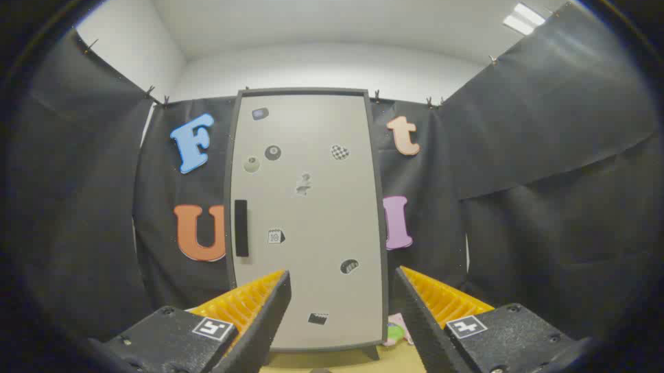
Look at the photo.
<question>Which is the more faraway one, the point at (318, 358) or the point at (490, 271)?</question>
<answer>the point at (490, 271)</answer>
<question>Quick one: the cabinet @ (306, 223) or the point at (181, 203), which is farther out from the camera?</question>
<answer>the point at (181, 203)</answer>
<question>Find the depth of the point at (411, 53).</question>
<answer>1.859 metres</answer>
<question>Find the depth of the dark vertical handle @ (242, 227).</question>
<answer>0.459 metres</answer>
